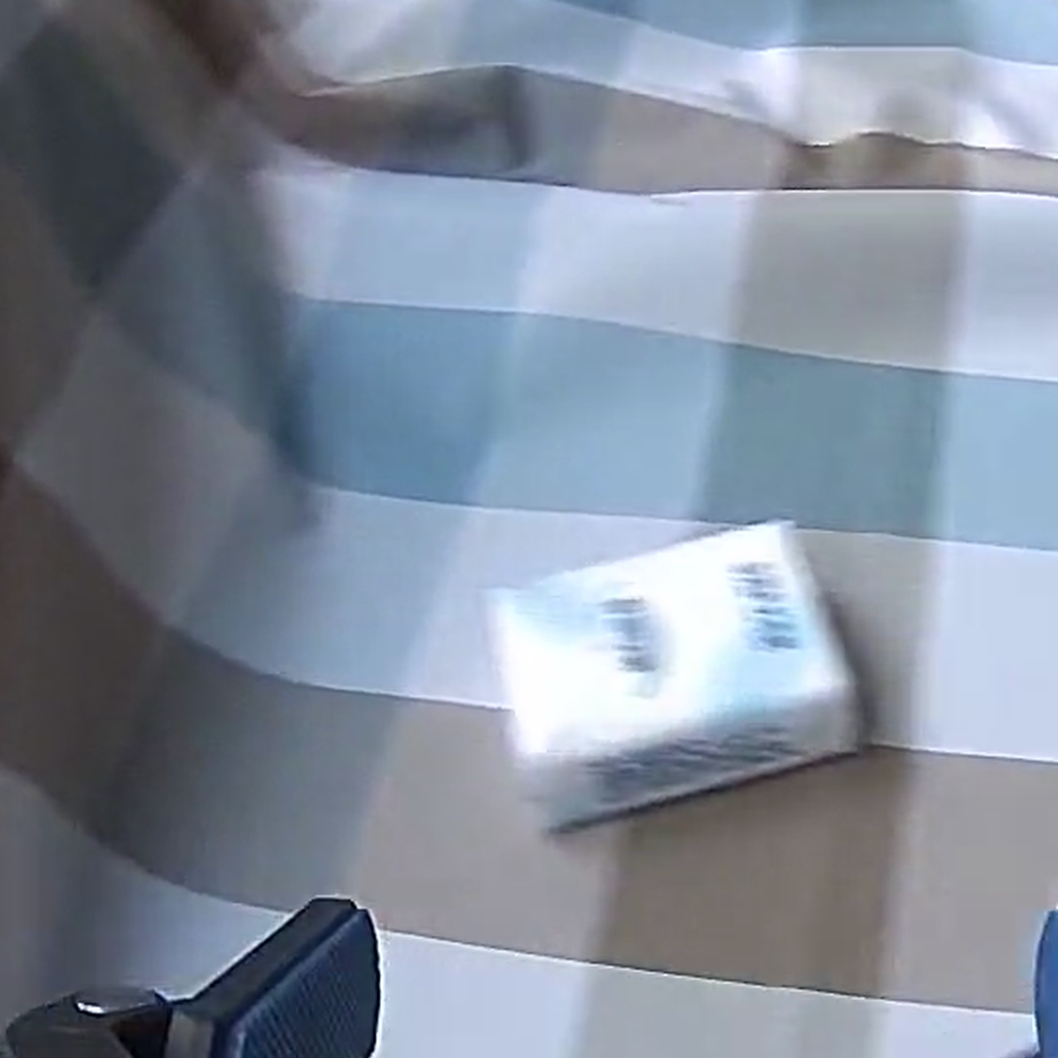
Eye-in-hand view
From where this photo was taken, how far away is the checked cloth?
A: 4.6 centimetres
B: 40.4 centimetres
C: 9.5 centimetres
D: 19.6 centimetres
B
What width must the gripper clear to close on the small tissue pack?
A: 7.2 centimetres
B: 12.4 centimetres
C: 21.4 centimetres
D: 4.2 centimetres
A
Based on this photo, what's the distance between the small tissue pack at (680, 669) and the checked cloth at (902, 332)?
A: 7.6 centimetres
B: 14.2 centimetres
B
